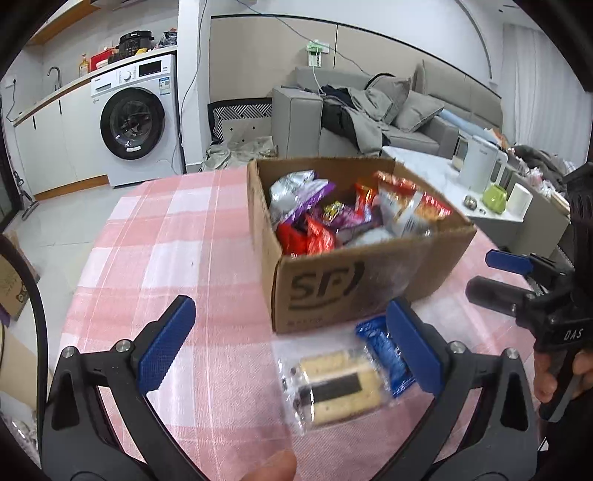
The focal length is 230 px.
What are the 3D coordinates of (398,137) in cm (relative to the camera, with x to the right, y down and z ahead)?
(84.9, -75.2, 155.5)

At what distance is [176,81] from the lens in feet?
3.685

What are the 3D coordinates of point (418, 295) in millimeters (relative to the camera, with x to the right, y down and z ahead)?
(152, 75, 234)

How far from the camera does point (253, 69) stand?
5.496ft

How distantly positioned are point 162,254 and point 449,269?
39.7 cm

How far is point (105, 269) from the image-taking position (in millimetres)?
273

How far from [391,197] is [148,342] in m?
0.253

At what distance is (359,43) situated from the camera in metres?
1.634

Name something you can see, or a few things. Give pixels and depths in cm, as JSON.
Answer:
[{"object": "pink checked tablecloth", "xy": [178, 236], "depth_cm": 34.7}, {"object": "washing machine", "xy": [137, 121], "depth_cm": 121.0}, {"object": "kettle", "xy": [478, 167], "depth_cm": 82.2}, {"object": "grey sofa", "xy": [295, 120], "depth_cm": 125.5}, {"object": "cardboard box", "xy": [356, 281], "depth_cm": 18.0}, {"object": "blue snack packet", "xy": [386, 352], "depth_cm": 18.9}]

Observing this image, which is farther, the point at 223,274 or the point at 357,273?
the point at 223,274

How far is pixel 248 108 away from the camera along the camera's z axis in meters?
1.909

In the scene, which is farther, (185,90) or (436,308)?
(185,90)

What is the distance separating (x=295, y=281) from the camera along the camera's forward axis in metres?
0.162

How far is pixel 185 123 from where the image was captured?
4.368ft

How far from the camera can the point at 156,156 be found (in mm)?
1410

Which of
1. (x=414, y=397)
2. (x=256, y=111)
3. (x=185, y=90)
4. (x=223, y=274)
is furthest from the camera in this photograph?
(x=256, y=111)

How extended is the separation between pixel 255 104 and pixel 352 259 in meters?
2.161

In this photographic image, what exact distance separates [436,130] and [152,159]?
2.485m
